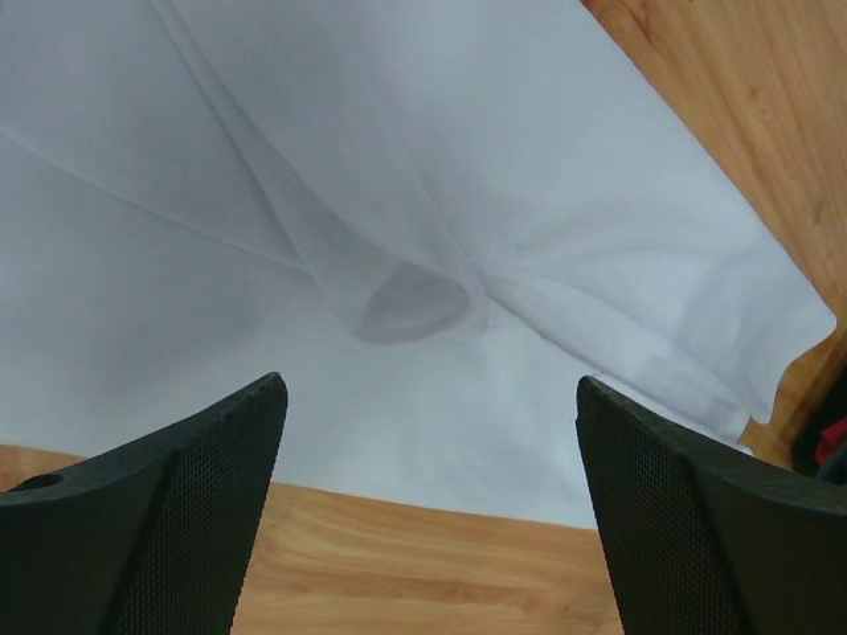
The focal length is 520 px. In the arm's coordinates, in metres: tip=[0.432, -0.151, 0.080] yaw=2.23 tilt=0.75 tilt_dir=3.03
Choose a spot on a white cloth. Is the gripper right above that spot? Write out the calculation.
White cloth: pixel (433, 211)
Spot straight below the gripper: (336, 323)
Gap right in the picture ~ 0.043 m
Gap up in the picture ~ 0.041 m
Picture right, in the arm's axes = (cos(yaw), sin(yaw)) = (cos(2.23), sin(2.23)) = (-0.612, 0.790)
Picture up, in the arm's axes = (-sin(yaw), cos(yaw)) = (-0.790, -0.612)
Move = gap right * picture right + gap up * picture up = 0.043 * (-0.612, 0.790) + 0.041 * (-0.790, -0.612) = (-0.059, 0.009) m
Target = tip + move = (0.432, -0.151) + (-0.059, 0.009) = (0.373, -0.142) m
Distance to move = sqrt((-0.059)**2 + 0.009**2) = 0.060 m
Lined up (within 0.02 m)? 0.060 >= 0.02, so no
